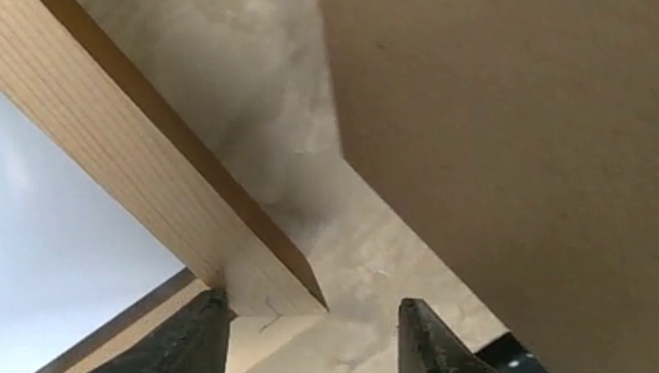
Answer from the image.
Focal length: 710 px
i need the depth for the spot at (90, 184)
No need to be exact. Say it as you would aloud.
fifteen centimetres
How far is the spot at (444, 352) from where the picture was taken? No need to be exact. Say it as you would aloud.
eleven centimetres
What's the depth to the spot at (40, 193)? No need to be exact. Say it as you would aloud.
fifteen centimetres
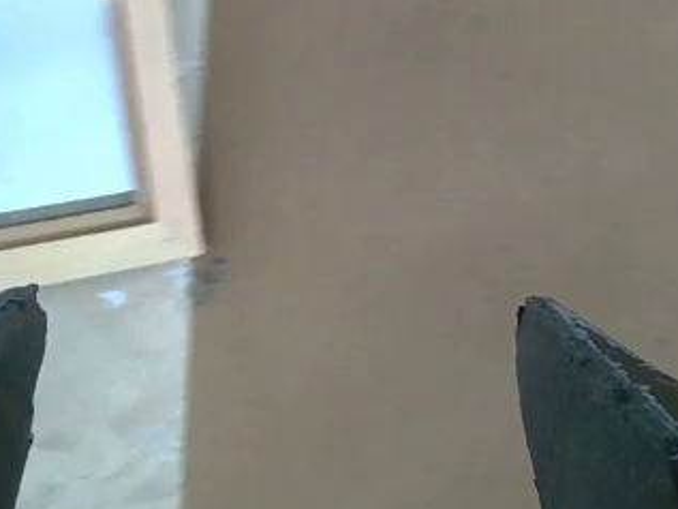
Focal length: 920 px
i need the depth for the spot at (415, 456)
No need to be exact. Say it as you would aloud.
twenty-nine centimetres
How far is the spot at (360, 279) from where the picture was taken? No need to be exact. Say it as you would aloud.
thirty centimetres
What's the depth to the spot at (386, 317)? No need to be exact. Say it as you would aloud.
twenty-nine centimetres
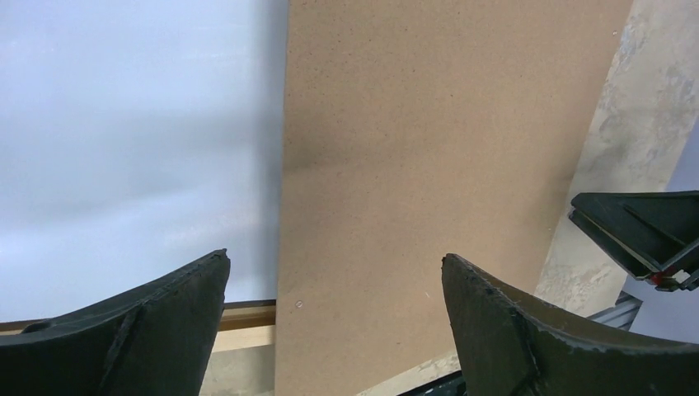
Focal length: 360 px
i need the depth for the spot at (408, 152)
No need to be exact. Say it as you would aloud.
twenty-five centimetres
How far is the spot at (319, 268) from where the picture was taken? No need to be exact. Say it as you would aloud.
twenty-four centimetres
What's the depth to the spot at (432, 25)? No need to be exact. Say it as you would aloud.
twenty-two centimetres
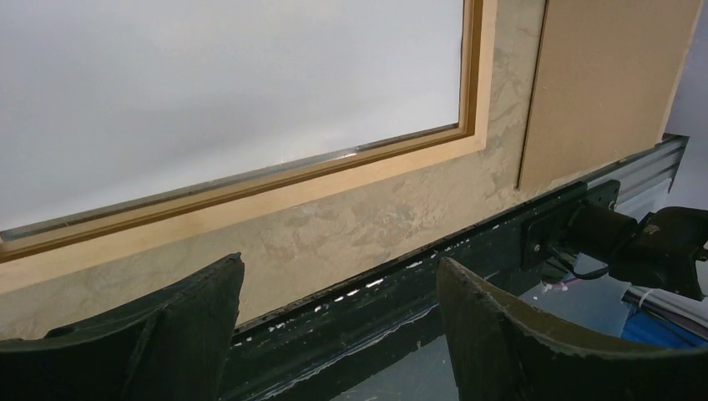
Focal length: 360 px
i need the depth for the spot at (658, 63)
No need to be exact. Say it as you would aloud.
forty-five centimetres
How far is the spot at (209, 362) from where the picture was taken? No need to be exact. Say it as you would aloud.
eleven centimetres
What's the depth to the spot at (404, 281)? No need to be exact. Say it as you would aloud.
thirty-four centimetres
